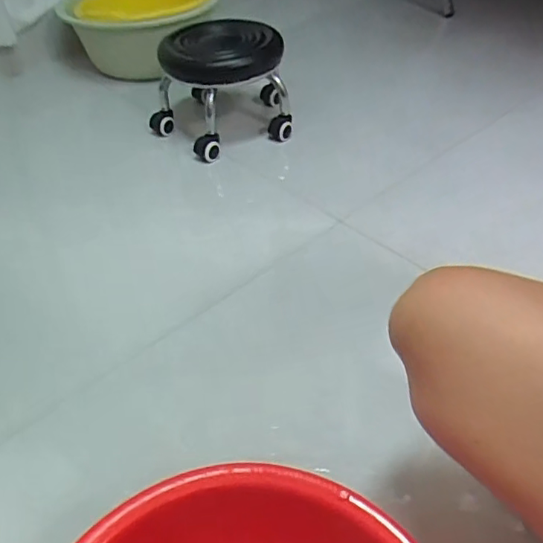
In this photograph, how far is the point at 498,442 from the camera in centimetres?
39.5

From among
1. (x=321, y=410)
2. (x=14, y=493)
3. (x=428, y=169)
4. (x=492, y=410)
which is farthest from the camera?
(x=428, y=169)

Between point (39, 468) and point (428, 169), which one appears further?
point (428, 169)

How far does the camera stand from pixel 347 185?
1.552 metres

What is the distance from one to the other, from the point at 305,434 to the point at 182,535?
23.2 cm

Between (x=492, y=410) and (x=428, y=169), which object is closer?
(x=492, y=410)

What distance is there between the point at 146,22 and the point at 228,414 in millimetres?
1098

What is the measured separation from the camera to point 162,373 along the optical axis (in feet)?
2.527

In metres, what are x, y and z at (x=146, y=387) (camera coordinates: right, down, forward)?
(-0.175, 0.161, 0.753)

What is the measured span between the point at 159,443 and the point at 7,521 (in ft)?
0.628

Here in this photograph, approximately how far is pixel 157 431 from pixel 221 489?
0.673ft

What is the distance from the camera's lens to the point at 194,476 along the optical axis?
1.785 ft

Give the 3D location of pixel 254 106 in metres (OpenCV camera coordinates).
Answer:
(-0.048, -0.453, 1.486)

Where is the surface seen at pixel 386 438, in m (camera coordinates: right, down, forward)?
(0.149, 0.217, 0.702)

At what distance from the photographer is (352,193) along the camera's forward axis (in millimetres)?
1569

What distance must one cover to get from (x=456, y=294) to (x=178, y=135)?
3.448 feet

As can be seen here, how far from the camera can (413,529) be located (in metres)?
0.614

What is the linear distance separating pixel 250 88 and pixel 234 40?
9.83 inches

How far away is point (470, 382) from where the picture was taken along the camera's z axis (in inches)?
15.78

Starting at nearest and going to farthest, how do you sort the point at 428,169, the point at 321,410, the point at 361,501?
the point at 361,501
the point at 321,410
the point at 428,169

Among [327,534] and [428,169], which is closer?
[327,534]

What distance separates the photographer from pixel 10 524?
0.635 metres

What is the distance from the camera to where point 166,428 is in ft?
2.362
